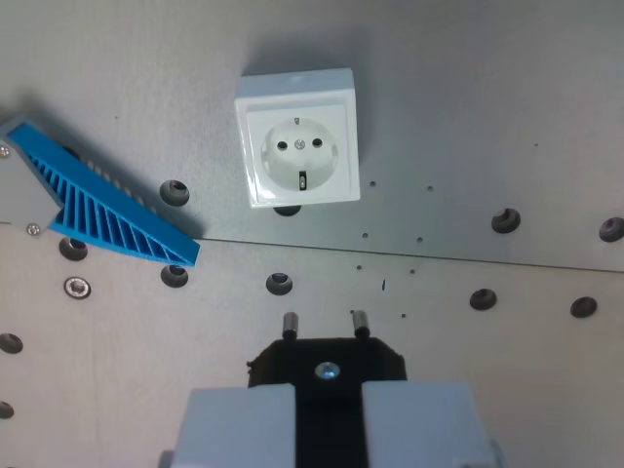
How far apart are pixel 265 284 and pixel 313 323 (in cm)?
4.5

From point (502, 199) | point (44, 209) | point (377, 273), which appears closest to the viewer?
point (44, 209)

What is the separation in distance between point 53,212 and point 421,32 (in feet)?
0.732

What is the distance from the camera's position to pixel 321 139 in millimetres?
309

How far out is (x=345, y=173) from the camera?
12.07 inches

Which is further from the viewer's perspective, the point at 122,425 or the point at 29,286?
the point at 122,425

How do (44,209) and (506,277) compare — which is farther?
(506,277)

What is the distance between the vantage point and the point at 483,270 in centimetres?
39.2

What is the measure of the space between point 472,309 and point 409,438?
1.056ft

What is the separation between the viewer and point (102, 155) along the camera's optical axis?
349 millimetres

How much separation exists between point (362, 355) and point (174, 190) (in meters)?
0.263

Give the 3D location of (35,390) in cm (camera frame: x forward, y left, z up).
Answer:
(43.6, 20.5, -11.1)

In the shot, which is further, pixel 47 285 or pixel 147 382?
pixel 147 382

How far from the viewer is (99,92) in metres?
0.331

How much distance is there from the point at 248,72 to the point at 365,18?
69 mm

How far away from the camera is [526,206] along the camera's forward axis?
369 millimetres

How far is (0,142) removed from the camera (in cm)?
30.9

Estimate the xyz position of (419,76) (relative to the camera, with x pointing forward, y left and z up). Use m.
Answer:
(0.329, -0.058, 0.090)

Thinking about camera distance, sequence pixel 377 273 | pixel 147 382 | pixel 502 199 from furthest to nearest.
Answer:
pixel 147 382, pixel 377 273, pixel 502 199

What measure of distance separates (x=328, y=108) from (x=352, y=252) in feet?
0.398

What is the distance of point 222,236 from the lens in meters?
0.374

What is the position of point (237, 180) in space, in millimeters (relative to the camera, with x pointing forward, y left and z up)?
(356, 47, 35)

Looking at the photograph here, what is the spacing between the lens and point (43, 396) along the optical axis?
17.27 inches
